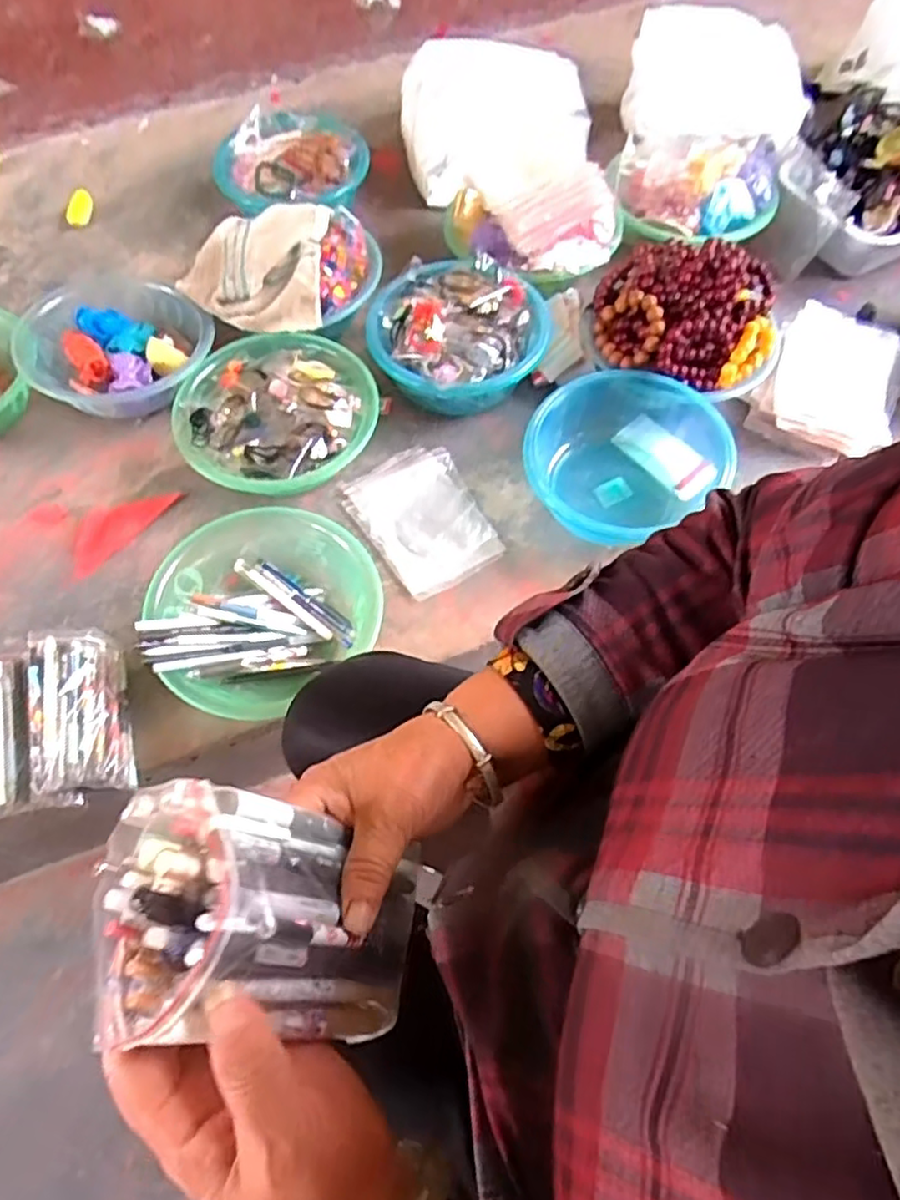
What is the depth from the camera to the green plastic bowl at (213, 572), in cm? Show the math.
Edges: (140, 611), (384, 611)
Real size parallel to the image plane ≈ 26.0 cm
Size in the image = 384 − 140 = 244 px
Focal length ≈ 660 px
Distance from the camera = focal length × real size ÷ size in the image = 660 × 26.0 ÷ 244 = 70.3 cm
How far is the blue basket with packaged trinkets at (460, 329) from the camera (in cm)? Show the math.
Edges: (365, 339), (552, 339)
Real size parallel to the image plane ≈ 23.8 cm
Size in the image = 552 − 365 = 187 px
Distance from the camera = focal length × real size ÷ size in the image = 660 × 23.8 ÷ 187 = 84.0 cm
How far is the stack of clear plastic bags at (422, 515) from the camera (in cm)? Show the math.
Edges: (386, 460), (460, 583)
Real size parallel to the image plane ≈ 17.1 cm
Size in the image = √((460 − 386)² + (583 − 460)²) = 144 px
Distance from the camera = focal length × real size ÷ size in the image = 660 × 17.1 ÷ 144 = 78.4 cm
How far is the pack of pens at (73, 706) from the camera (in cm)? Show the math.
Edges: (73, 632), (83, 798)
Real size parallel to the image plane ≈ 16.8 cm
Size in the image = √((83 − 73)² + (798 − 632)²) = 166 px
Distance from the camera = focal length × real size ÷ size in the image = 660 × 16.8 ÷ 166 = 66.8 cm
